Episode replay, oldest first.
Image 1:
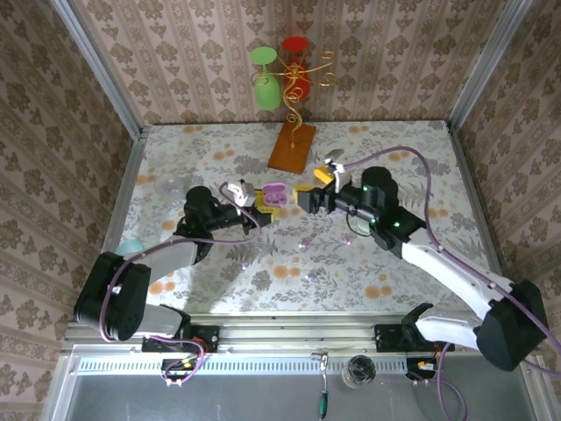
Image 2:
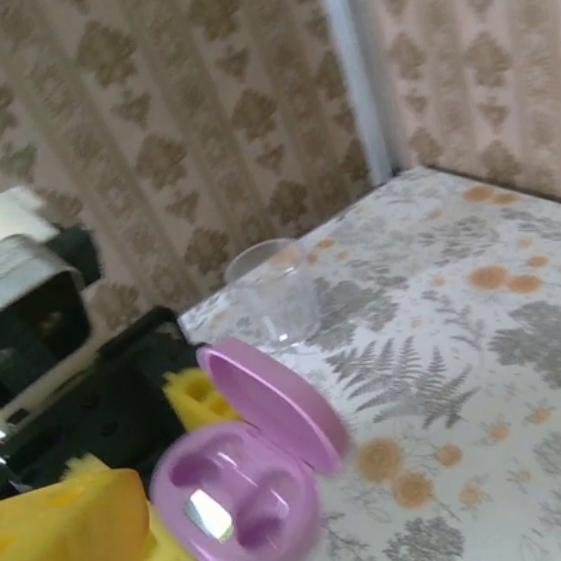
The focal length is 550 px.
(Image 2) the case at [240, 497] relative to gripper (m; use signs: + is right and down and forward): -0.038, 0.058, 0.055
